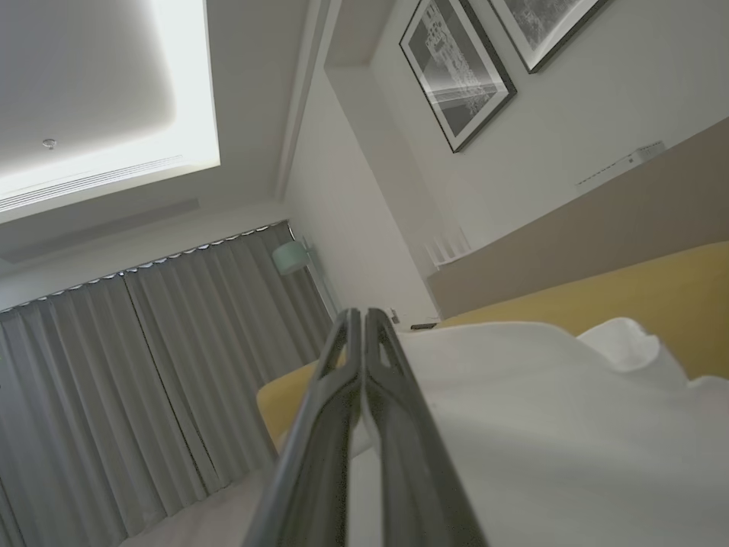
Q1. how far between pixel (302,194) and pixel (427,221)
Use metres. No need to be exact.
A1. The distance is about 1.47 m.

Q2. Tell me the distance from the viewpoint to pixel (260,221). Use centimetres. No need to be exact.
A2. Its depth is about 363 cm.

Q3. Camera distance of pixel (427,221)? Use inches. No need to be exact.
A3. Around 77 in.

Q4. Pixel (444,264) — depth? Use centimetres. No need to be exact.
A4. About 184 cm.

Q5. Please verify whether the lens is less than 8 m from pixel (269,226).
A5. yes

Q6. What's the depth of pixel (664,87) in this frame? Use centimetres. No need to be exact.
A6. About 98 cm.

